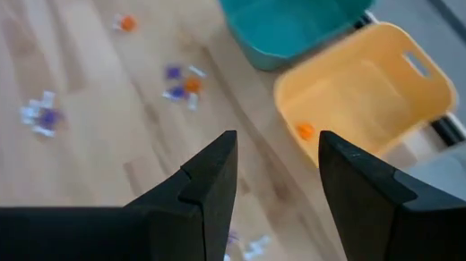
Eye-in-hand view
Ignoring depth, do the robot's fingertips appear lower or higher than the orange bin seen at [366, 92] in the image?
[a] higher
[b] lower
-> b
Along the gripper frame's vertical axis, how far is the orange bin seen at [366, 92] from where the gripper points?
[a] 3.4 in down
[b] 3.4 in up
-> a
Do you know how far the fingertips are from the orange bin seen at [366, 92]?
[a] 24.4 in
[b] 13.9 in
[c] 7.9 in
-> b
